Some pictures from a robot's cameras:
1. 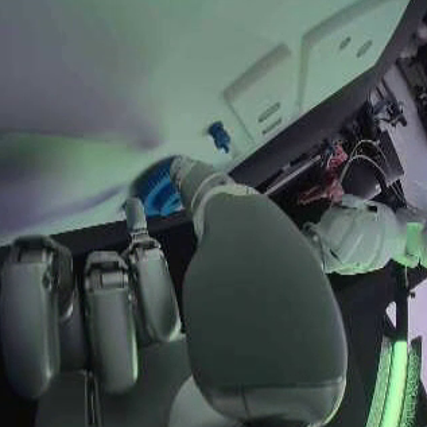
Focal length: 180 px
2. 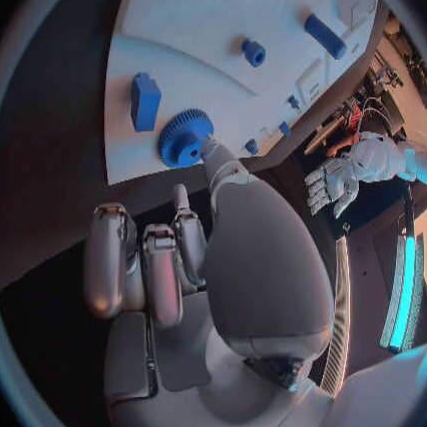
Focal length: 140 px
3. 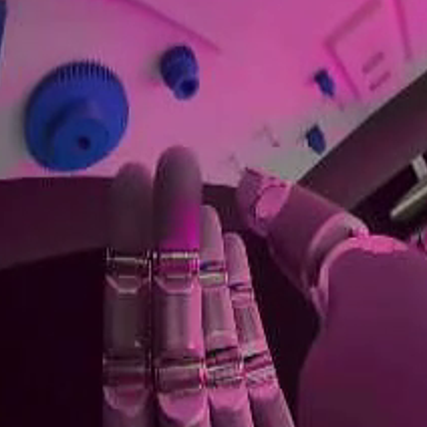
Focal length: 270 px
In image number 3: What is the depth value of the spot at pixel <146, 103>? Somewhere near 18.8 centimeters.
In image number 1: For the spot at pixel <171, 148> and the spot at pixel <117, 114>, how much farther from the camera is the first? That's about 6.6 centimeters.
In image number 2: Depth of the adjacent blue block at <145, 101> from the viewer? I'd say 5.7 centimeters.
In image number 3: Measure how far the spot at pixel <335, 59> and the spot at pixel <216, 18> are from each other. It's about 12.2 centimeters.
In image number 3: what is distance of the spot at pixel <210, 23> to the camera 15.4 centimeters from the camera.
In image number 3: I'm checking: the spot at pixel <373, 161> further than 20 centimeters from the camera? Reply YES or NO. YES
